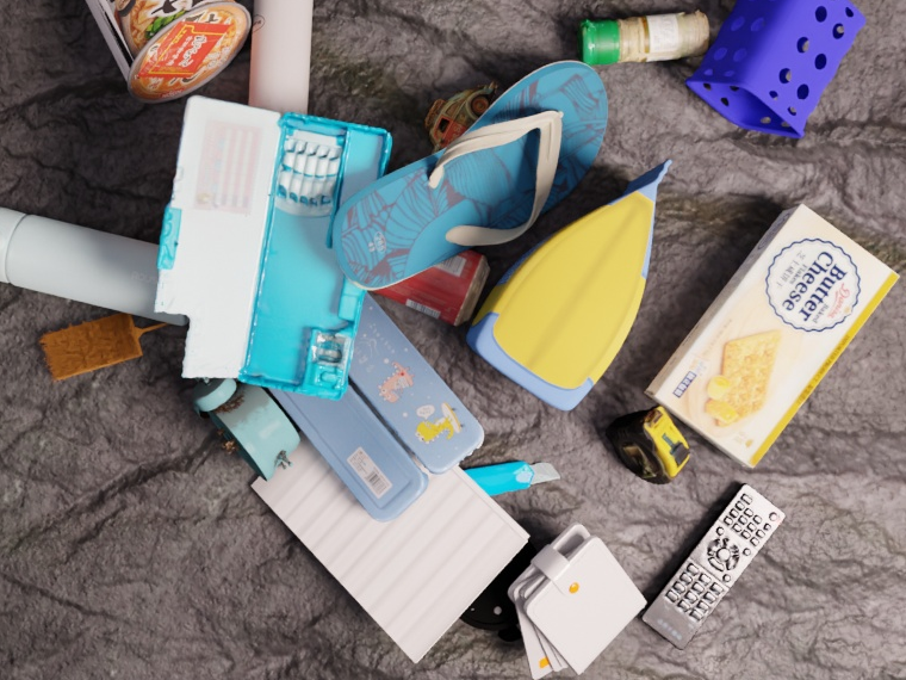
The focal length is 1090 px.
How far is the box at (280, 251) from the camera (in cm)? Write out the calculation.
Opposite edges: (293, 112), (245, 384)
Physical span across the line of sight ≈ 22.5 cm
Span in the image = √((293 - 245)² + (384 - 112)²) = 276 px
Distance from the camera = focal length · physical span / span in the image = 1090 · 22.5 / 276 = 88.9 cm
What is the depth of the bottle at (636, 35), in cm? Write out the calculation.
Opposite edges: (579, 44), (710, 34)
Physical span across the line of sight ≈ 11.5 cm
Span in the image = √((710 - 579)² + (44 - 34)²) = 131 px
Distance from the camera = focal length · physical span / span in the image = 1090 · 11.5 / 131 = 95.7 cm
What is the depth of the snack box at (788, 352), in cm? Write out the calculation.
Opposite edges: (846, 235), (696, 432)
Physical span across the line of sight ≈ 21.2 cm
Span in the image = √((846 - 696)² + (432 - 235)²) = 248 px
Distance from the camera = focal length · physical span / span in the image = 1090 · 21.2 / 248 = 93.2 cm
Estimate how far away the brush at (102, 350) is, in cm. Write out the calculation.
Opposite edges: (45, 360), (166, 325)
Physical span across the line of sight ≈ 11.4 cm
Span in the image = √((166 - 45)² + (360 - 325)²) = 126 px
Distance from the camera = focal length · physical span / span in the image = 1090 · 11.4 / 126 = 98.6 cm
